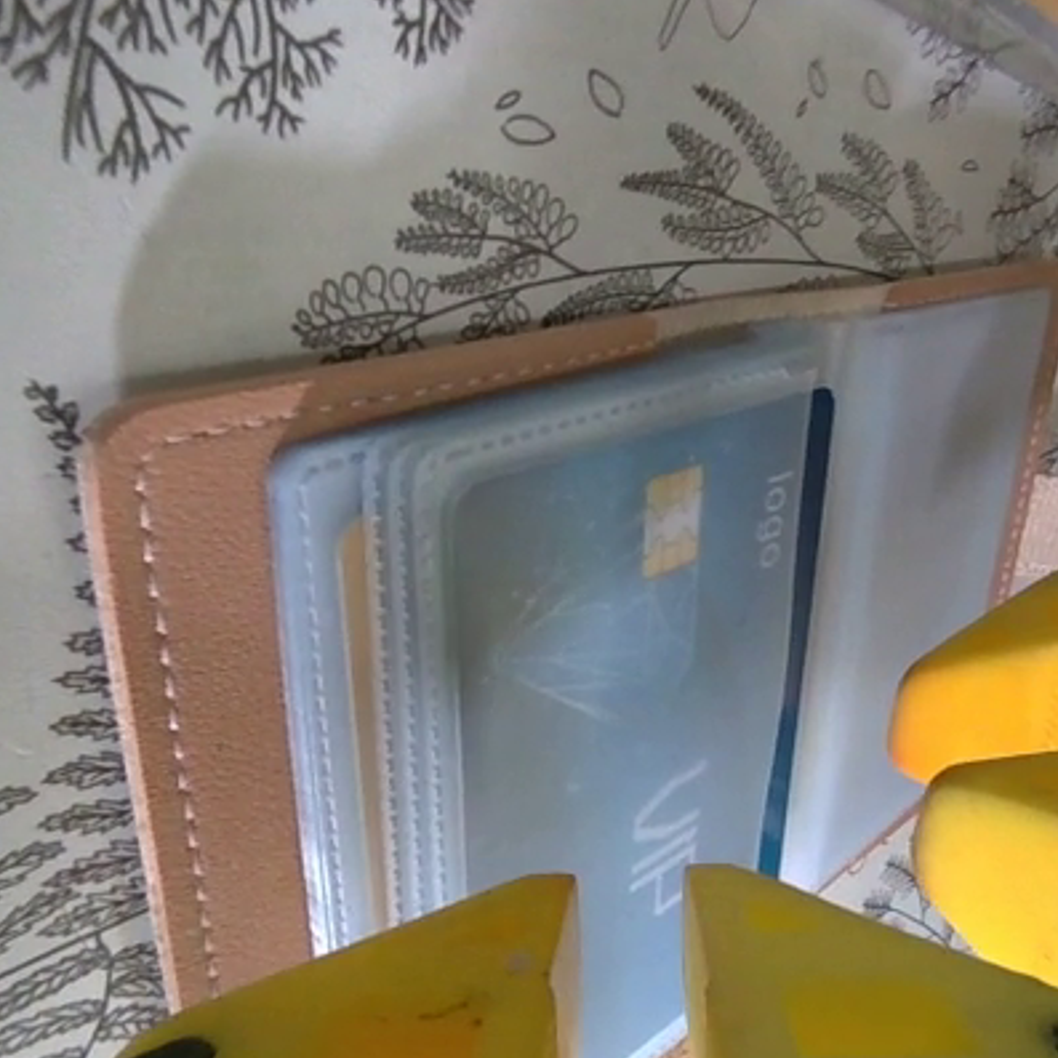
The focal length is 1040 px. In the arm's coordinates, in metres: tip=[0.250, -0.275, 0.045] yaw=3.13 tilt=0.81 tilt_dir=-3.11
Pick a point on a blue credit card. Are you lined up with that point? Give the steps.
Blue credit card: pixel (608, 643)
Where the gripper would land, going straight down: (494, 824)
Offset right in the image ~ 0.017 m
Offset up in the image ~ 0.014 m
Image right, in the arm's axes = (cos(yaw), sin(yaw)) = (cos(3.13), sin(3.13)) = (-1.000, 0.012)
Image up, in the arm's axes = (-sin(yaw), cos(yaw)) = (-0.012, -1.000)
Move = offset right * image right + offset up * image up = 0.017 * (-1.000, 0.012) + 0.014 * (-0.012, -1.000) = (-0.017, -0.014) m
Target = tip + move = (0.250, -0.275) + (-0.017, -0.014) = (0.233, -0.289) m
Length of the move = sqrt((-0.017)**2 + (-0.014)**2) = 0.022 m
Lined up (within 0.02 m)? 0.022 >= 0.02, so no
